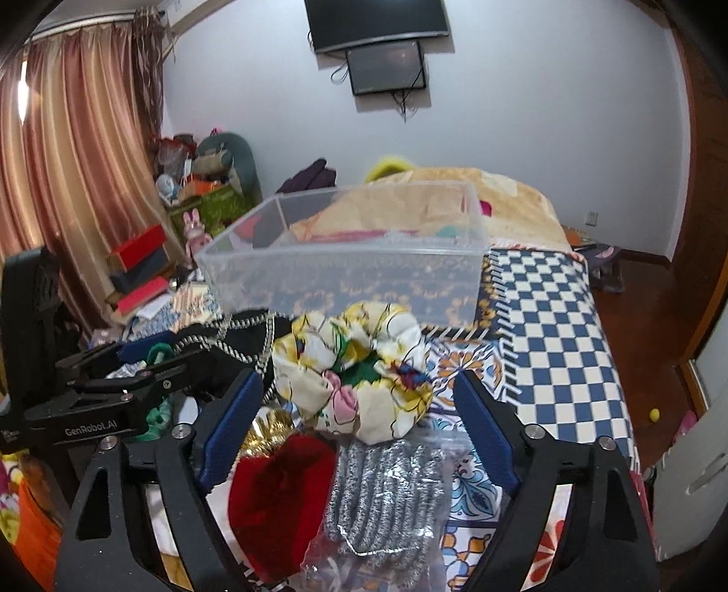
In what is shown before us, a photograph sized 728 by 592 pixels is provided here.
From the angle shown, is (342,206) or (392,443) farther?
(342,206)

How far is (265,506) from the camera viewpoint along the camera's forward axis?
0.354 feet

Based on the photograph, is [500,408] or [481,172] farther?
[481,172]

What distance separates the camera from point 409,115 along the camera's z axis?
1266 millimetres

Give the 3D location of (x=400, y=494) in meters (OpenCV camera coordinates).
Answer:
(0.019, 0.083, 0.100)

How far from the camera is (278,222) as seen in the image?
0.360 metres

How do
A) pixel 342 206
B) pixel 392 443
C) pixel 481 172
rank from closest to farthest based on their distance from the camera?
pixel 392 443, pixel 342 206, pixel 481 172

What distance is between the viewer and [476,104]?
1114mm

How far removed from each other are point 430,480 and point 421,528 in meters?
0.024

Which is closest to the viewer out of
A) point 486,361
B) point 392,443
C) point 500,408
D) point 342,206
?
point 500,408

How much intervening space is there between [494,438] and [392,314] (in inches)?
3.98

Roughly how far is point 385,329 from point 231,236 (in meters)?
0.213

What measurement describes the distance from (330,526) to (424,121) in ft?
5.347

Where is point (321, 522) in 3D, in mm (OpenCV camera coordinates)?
(-15, 99, 97)

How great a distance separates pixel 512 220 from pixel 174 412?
786mm

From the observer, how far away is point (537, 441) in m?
0.060

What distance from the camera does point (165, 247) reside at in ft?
3.453

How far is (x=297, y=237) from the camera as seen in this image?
0.384 metres

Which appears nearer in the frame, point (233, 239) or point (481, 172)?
point (233, 239)

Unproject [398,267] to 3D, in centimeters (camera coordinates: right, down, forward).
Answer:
(2.9, -2.3, 18.8)

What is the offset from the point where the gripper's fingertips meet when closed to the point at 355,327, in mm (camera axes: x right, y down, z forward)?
(-1, -22, 30)

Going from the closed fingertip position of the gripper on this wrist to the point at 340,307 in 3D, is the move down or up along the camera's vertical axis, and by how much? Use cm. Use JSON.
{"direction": "up", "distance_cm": 3.2}

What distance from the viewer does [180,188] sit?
1.347 meters

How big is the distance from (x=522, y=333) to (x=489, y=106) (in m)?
1.499

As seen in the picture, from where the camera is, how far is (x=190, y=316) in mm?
304

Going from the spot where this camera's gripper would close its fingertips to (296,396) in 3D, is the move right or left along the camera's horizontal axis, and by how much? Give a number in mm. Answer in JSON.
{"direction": "left", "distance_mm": 30}

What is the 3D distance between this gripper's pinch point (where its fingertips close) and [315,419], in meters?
0.031
